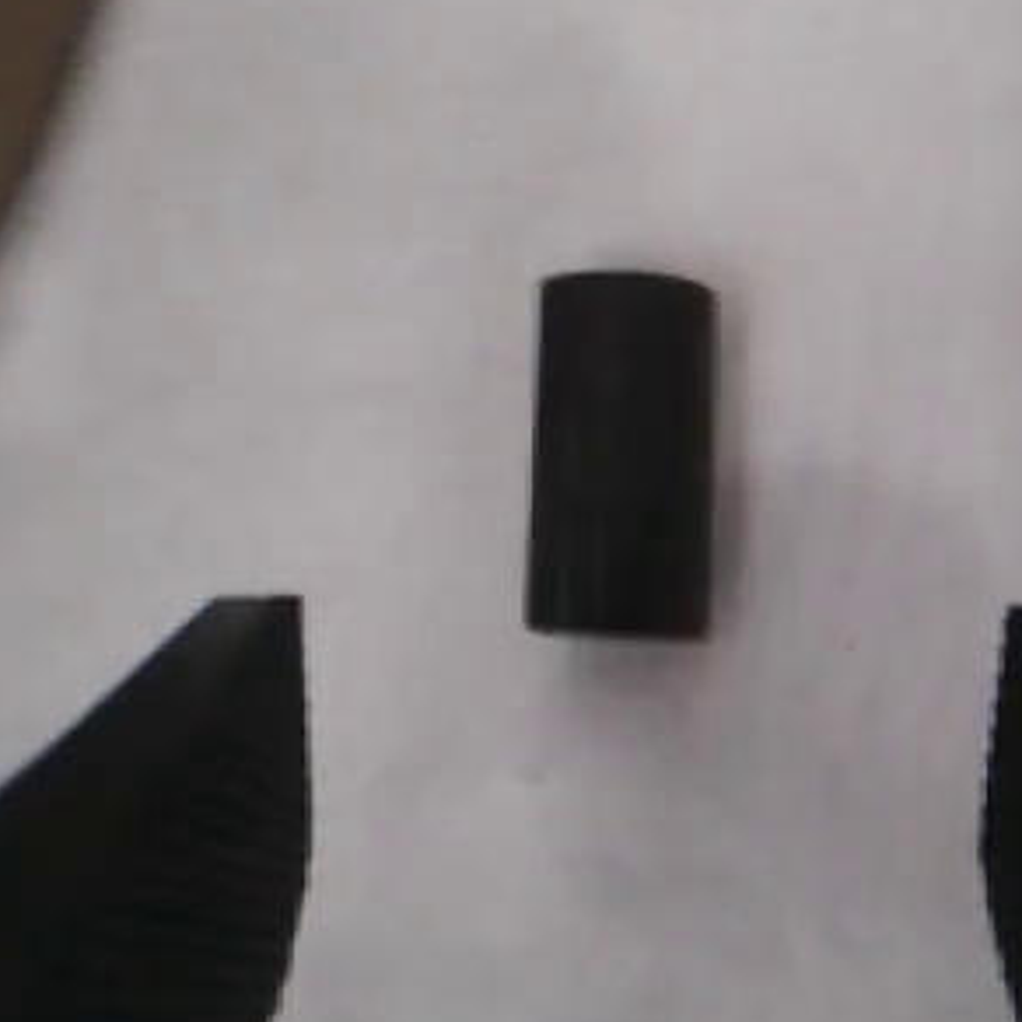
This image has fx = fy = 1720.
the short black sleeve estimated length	3 cm
